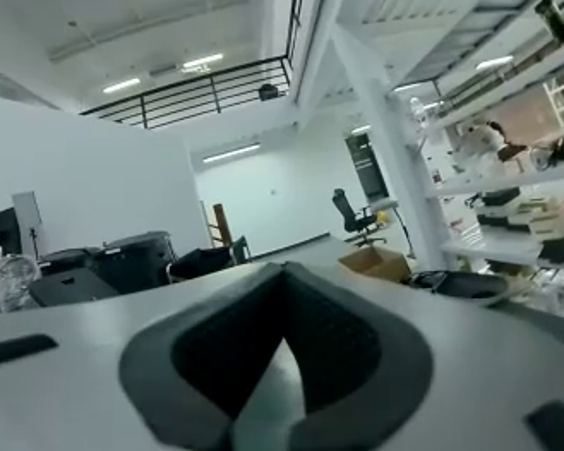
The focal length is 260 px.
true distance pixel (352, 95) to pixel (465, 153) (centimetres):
338
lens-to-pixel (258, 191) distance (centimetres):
566
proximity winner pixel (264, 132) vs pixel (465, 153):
pixel (465, 153)
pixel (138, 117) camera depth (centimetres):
427
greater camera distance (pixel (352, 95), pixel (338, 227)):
pixel (338, 227)
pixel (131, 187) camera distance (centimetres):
255
